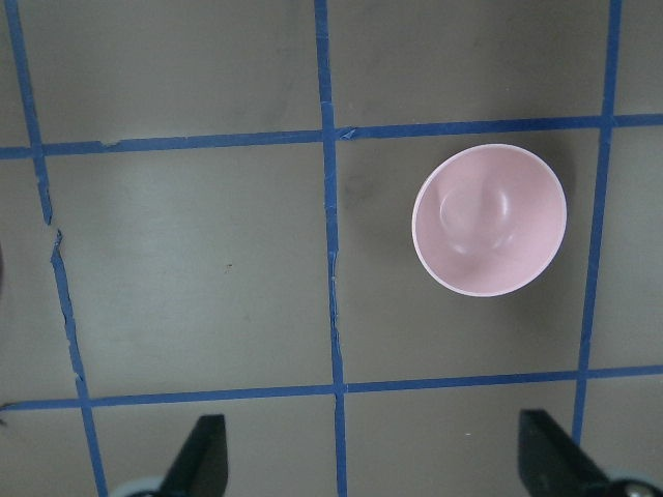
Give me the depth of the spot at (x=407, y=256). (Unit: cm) 42.9cm
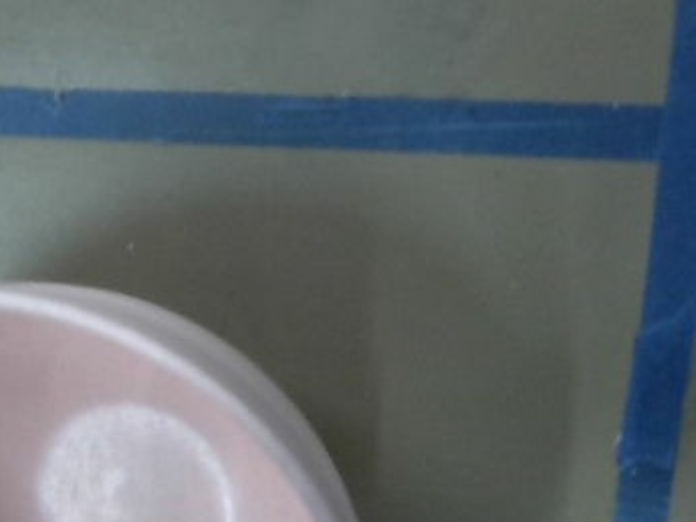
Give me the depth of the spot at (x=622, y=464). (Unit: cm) 18.0cm
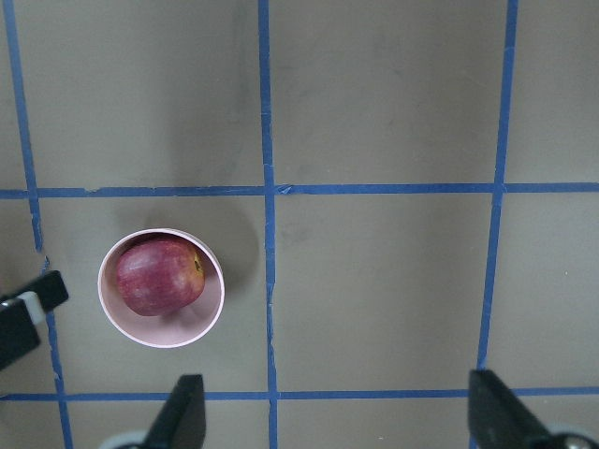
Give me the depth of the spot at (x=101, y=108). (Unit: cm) 42.5cm
